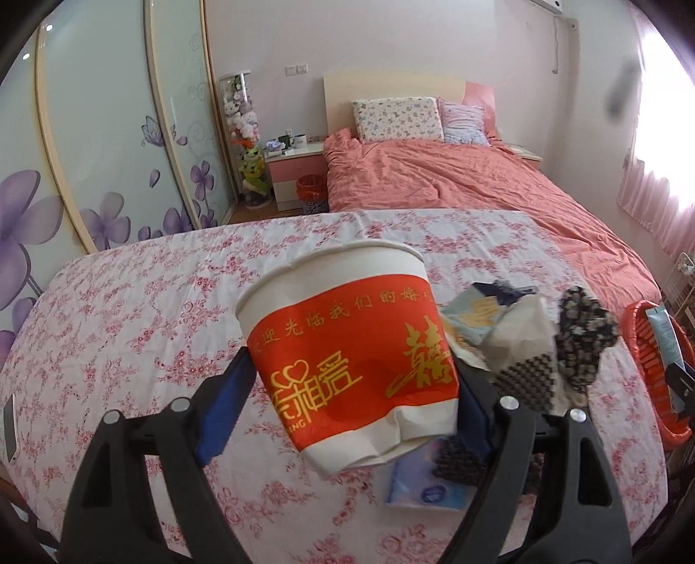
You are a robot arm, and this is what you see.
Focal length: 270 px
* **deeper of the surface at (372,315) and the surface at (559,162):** the surface at (559,162)
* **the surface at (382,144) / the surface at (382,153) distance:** 0.19 meters
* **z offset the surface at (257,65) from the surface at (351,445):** 1.42 meters
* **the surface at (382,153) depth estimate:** 1.52 meters
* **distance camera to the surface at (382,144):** 1.64 meters
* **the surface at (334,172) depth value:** 1.35 meters
